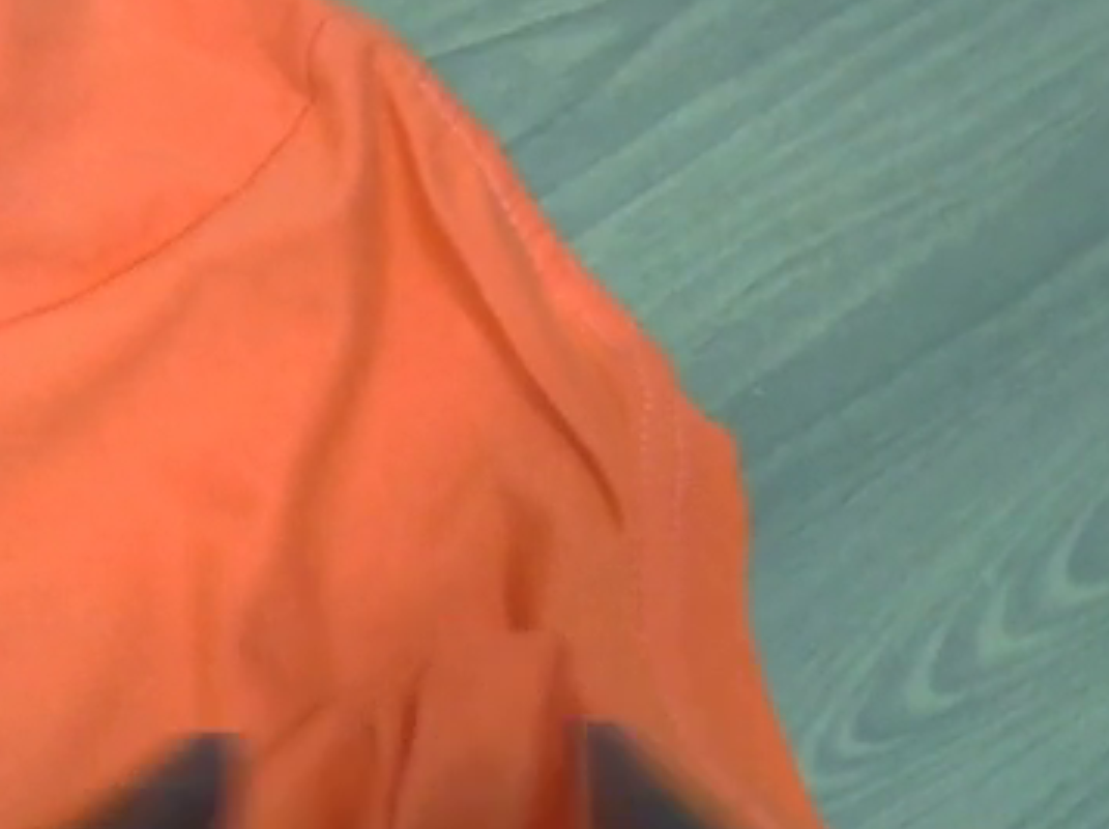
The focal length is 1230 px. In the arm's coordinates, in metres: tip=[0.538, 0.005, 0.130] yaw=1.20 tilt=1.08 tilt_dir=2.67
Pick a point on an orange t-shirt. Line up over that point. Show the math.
Orange t-shirt: at (13, 355)
Spot straight below the gripper: (329, 791)
Gap right in the picture ≈ -0.063 m
Gap up in the picture ≈ 0.084 m
Picture right, in the arm's axes = (cos(yaw), sin(yaw)) = (cos(1.20), sin(1.20)) = (0.362, 0.932)
Picture up, in the arm's axes = (-sin(yaw), cos(yaw)) = (-0.932, 0.362)
Move = gap right × picture right + gap up × picture up = -0.063 × (0.362, 0.932) + 0.084 × (-0.932, 0.362) = (-0.101, -0.028) m
Goal = tip + move = (0.538, 0.005) + (-0.101, -0.028) = (0.437, -0.023) m
Length of the move = √((-0.101)² + (-0.028)²) = 0.105 m
Already lined up (within 0.02 m)? 0.105 ≥ 0.02, so no
